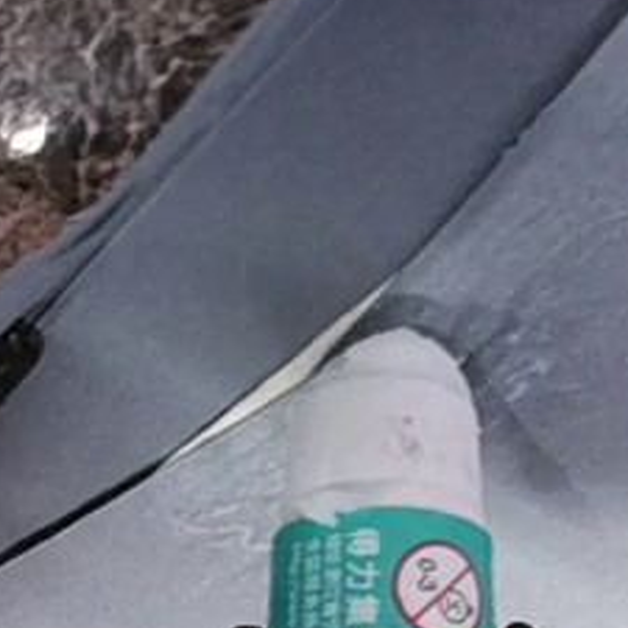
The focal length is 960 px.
Work out how far the white cap at column 386, row 436 is from the camera's viewpoint.
Around 9.3 cm
Along the viewing direction, how far away is the glue stick at column 380, row 554?
Around 8.4 cm
Give an estimate of the distance between the white cap at column 386, row 436 and the glue stick at column 380, row 554.
Around 1.3 cm
Please work out how wide the white cap at column 386, row 436 is.
Around 2.0 cm
